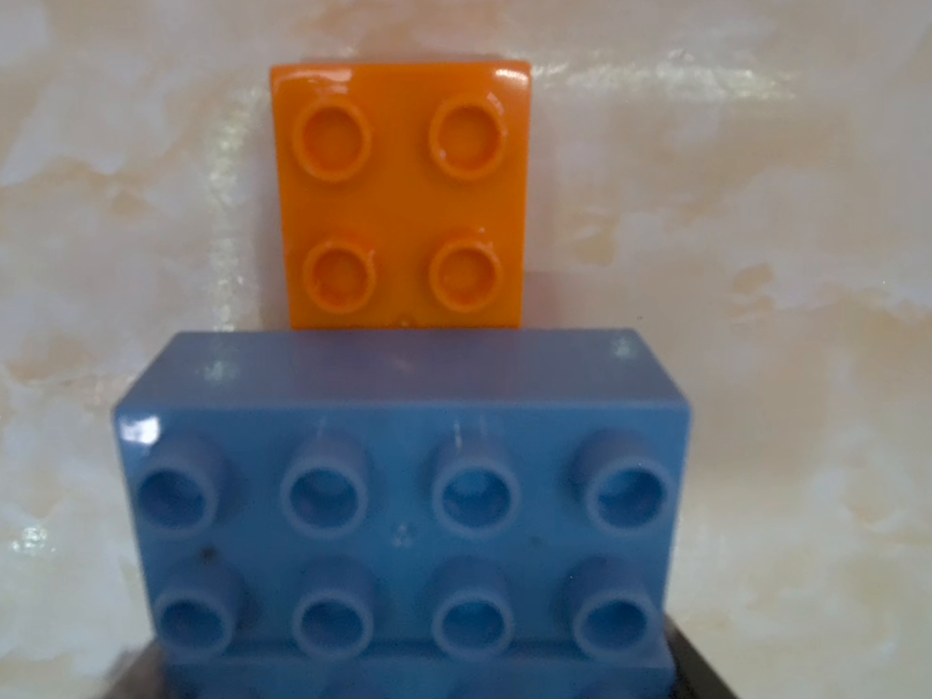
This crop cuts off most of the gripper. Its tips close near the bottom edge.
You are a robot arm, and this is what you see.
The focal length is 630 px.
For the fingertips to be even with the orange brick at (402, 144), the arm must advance 2.0 centimeters.
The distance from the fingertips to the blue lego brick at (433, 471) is 4.1 centimeters.
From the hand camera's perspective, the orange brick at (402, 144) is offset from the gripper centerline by 6.9 centimeters up.
